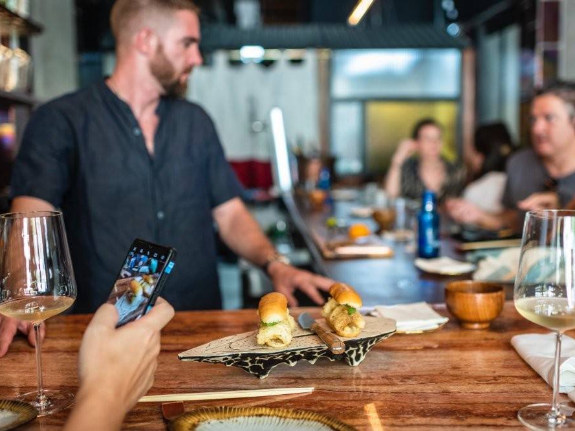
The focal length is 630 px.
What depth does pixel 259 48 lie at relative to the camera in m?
5.79

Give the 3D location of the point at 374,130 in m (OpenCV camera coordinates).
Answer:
(1.20, -1.17, 8.58)

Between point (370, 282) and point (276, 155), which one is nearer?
point (370, 282)

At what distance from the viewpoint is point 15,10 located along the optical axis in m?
3.40

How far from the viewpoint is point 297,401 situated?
3.29ft

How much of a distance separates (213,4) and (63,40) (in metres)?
1.66

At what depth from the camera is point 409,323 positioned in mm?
1319

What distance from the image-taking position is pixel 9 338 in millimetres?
1292

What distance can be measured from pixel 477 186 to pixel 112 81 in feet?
9.37

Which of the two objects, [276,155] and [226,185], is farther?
[276,155]

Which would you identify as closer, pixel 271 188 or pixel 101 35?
pixel 101 35

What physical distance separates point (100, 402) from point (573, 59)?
5909 mm

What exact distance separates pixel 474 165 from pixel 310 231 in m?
2.27

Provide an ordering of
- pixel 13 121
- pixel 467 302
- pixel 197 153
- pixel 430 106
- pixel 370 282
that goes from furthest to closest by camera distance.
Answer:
pixel 430 106 > pixel 13 121 > pixel 197 153 > pixel 370 282 > pixel 467 302

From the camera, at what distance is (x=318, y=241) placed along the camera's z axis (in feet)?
9.65

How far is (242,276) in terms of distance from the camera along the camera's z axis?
12.5ft

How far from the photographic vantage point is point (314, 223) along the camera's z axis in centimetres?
371

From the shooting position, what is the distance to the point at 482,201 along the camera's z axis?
432 cm

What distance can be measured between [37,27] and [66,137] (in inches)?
75.2

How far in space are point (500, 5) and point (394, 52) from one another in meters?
1.63

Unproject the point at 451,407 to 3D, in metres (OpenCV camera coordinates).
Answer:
(0.25, 0.30, 0.97)

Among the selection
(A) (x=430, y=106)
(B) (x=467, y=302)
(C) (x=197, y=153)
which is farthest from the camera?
(A) (x=430, y=106)

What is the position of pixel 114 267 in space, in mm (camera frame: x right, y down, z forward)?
(-603, 183, 2203)
